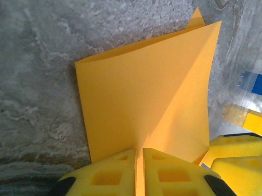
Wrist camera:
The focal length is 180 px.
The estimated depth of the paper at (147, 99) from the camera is 8.4 centimeters.
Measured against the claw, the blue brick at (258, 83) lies right.
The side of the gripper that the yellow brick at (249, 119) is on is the right.
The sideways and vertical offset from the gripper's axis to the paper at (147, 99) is 0.4 centimeters to the right and 3.1 centimeters up.
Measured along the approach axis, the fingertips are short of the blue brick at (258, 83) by 19.6 centimeters.
